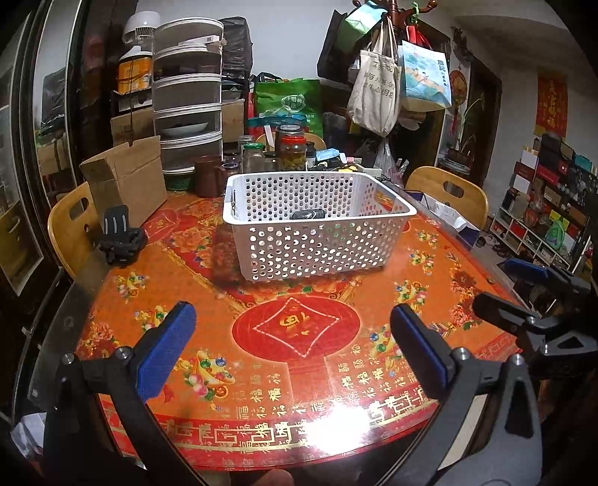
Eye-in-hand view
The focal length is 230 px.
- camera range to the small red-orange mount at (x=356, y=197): Can't see any small red-orange mount.
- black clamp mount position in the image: (x=122, y=239)
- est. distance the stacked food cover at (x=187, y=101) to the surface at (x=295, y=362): 70.7 cm.
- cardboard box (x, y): (x=127, y=176)
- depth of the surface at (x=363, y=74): 80.6 cm.
